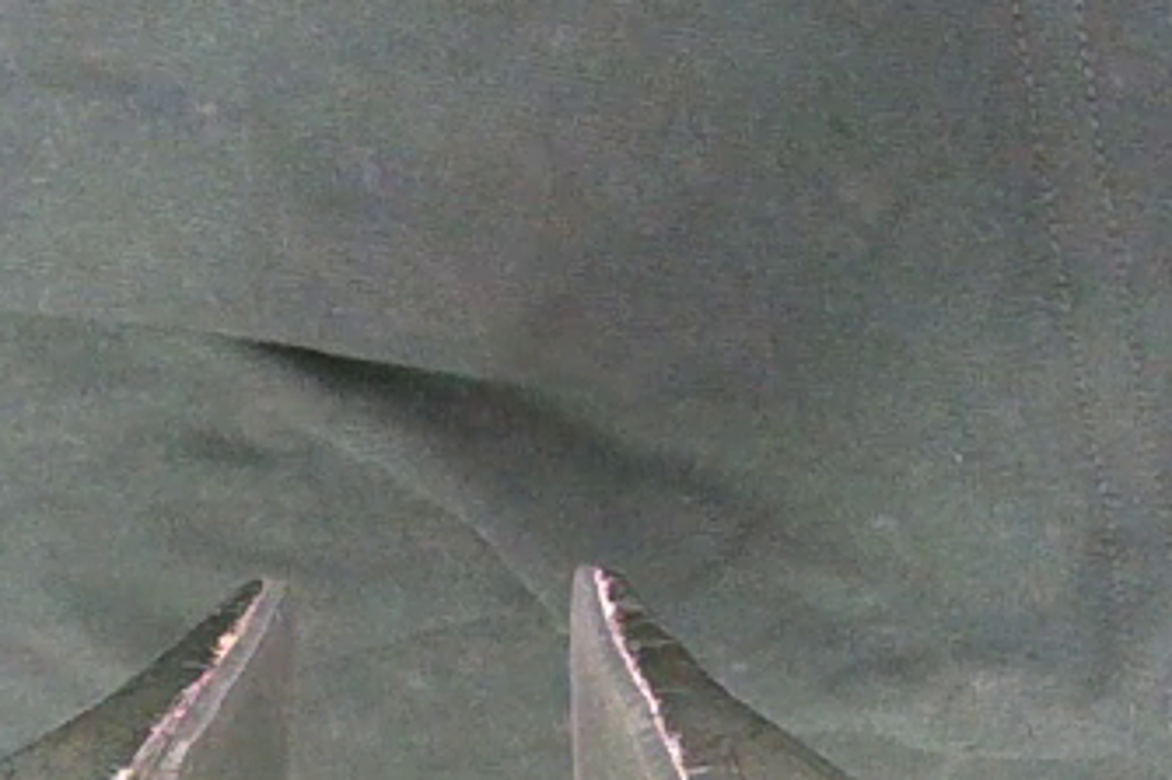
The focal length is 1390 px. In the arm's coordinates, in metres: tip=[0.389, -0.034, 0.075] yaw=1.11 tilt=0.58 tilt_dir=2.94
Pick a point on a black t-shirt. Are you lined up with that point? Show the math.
Black t-shirt: at (579, 36)
Going straight down, the gripper lands at: (492, 479)
Gap right in the image ≈ 0.012 m
Gap up in the image ≈ 0.057 m
Image right, in the arm's axes = (cos(yaw), sin(yaw)) = (cos(1.11), sin(1.11)) = (0.445, 0.896)
Image up, in the arm's axes = (-sin(yaw), cos(yaw)) = (-0.896, 0.445)
Move = gap right × image right + gap up × image up = 0.012 × (0.445, 0.896) + 0.057 × (-0.896, 0.445) = (-0.046, 0.036) m
Target = tip + move = (0.389, -0.034) + (-0.046, 0.036) = (0.343, 0.002) m
Length of the move = √((-0.046)² + 0.036²) = 0.058 m
Lined up (within 0.02 m)? 0.058 ≥ 0.02, so no
